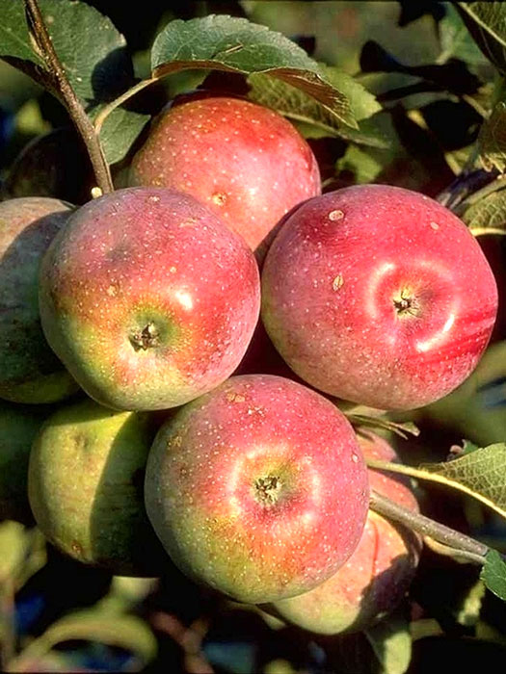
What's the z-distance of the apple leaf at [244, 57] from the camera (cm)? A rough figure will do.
I'd estimate 55 cm.
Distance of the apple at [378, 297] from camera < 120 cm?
yes
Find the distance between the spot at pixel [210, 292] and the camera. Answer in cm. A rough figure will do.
I'd say 51 cm.
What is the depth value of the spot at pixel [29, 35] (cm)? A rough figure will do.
It's roughly 56 cm from the lens.
